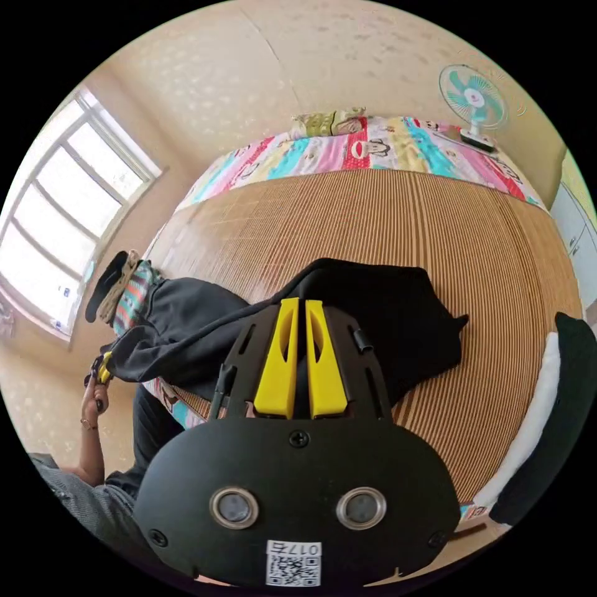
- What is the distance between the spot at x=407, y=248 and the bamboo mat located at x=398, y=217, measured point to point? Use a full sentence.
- The estimated distance from the bamboo mat located at x=398, y=217 to the spot at x=407, y=248 is 4.0 inches.
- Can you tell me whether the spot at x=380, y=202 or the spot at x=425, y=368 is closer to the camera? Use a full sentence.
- Depth-wise, of the spot at x=380, y=202 and the spot at x=425, y=368, the nearer is the spot at x=425, y=368.
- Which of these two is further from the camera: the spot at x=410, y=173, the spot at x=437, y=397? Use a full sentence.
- Of the spot at x=410, y=173 and the spot at x=437, y=397, the one with the larger depth is the spot at x=410, y=173.
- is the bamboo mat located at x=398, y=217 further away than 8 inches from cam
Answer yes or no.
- yes
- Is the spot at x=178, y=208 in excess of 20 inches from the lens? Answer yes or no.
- yes
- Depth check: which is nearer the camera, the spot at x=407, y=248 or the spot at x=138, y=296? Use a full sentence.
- Checking the spot at x=407, y=248 against the spot at x=138, y=296, the one with less depth is the spot at x=407, y=248.
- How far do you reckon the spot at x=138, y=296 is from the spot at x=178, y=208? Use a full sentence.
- The spot at x=138, y=296 and the spot at x=178, y=208 are 35.8 inches apart.
